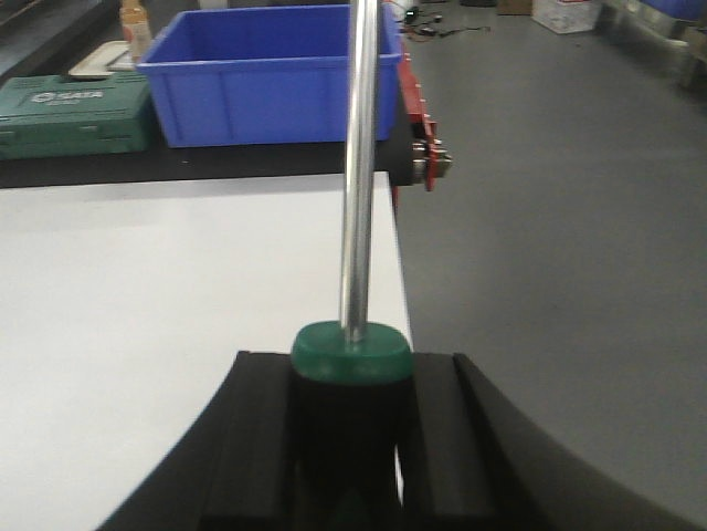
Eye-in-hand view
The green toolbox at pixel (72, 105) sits 107.0 cm from the camera.
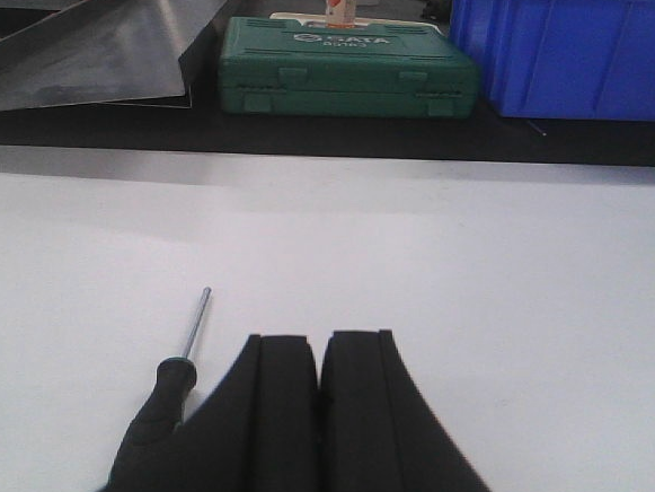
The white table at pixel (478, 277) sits 50.9 cm from the camera.
